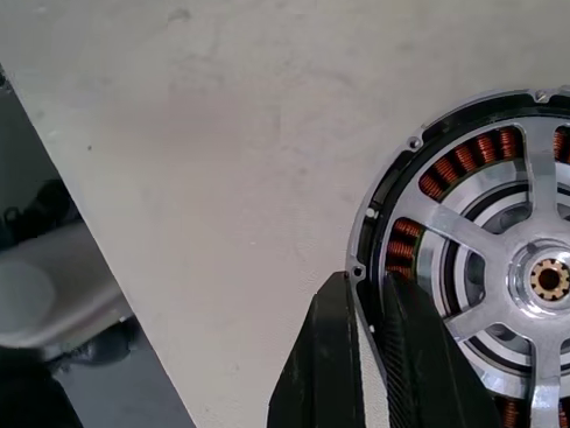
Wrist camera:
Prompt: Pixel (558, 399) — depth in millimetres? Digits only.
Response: 85

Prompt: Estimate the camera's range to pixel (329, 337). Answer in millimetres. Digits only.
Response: 75

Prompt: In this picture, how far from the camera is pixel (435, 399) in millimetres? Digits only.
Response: 64

